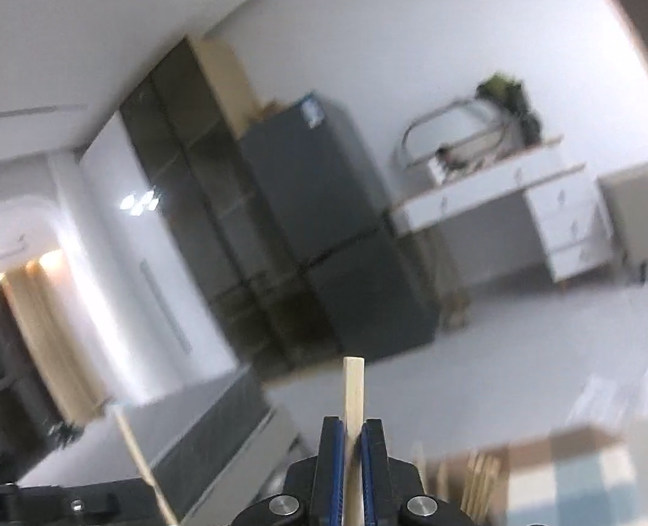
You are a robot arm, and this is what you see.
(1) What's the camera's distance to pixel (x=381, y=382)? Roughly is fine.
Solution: Around 1.7 m.
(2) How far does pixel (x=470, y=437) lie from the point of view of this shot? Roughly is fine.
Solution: 1.0 m or so.
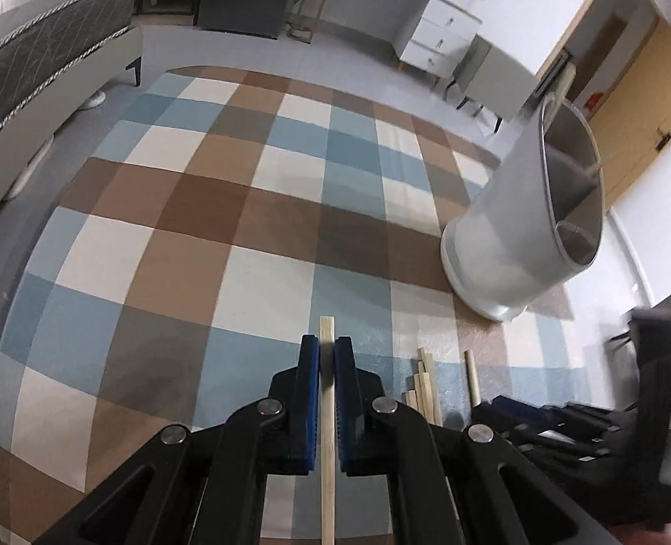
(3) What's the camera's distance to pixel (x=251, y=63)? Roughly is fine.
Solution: Around 1.1 m.
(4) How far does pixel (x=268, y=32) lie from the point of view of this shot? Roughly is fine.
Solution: 1.3 m or so.
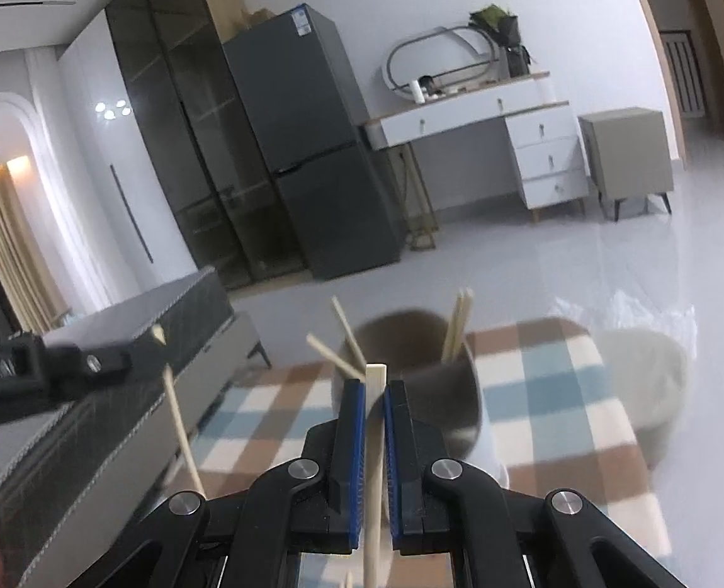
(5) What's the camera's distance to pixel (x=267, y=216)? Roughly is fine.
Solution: Around 2.1 m.
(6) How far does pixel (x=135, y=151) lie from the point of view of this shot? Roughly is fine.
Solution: 2.1 m or so.
